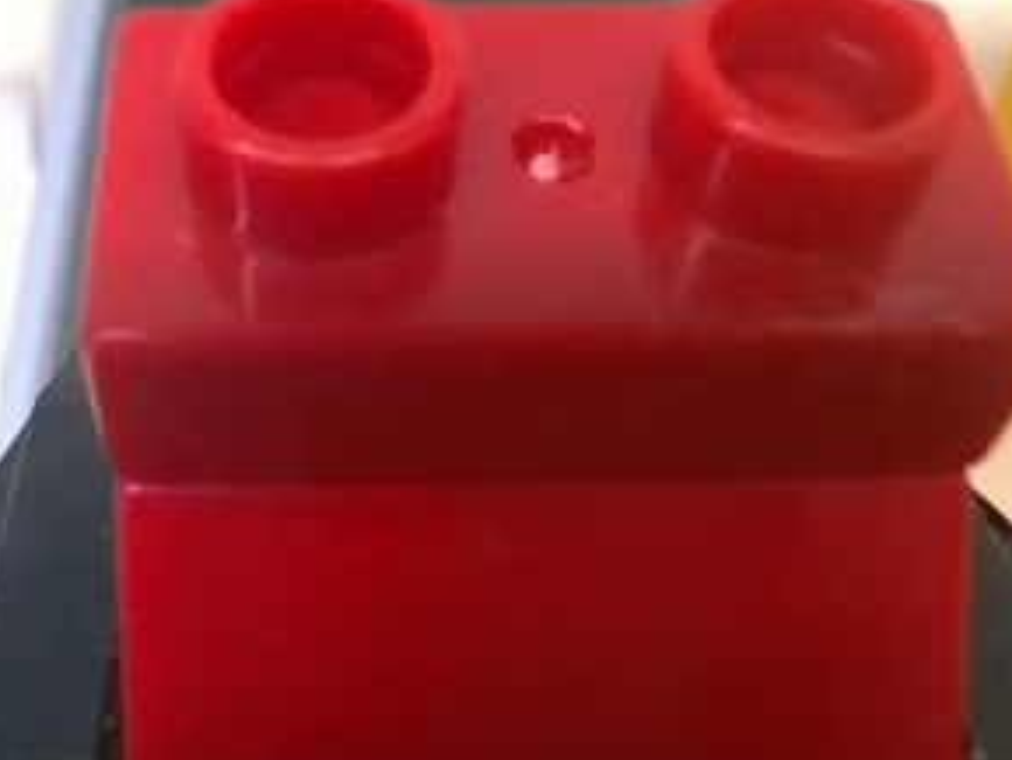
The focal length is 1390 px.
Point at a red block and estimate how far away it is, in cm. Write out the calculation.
Position in the image: (404, 719)
Edge pixels: (120, 507), (968, 507)
Span in the image = 968 − 120 = 848 px
Actual span ≈ 3.7 cm
Depth = focal length × actual span ÷ span in the image = 1390 × 3.7 ÷ 848 = 6.1 cm
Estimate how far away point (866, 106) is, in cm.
6.4
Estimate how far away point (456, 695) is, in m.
0.059
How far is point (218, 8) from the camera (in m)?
0.065
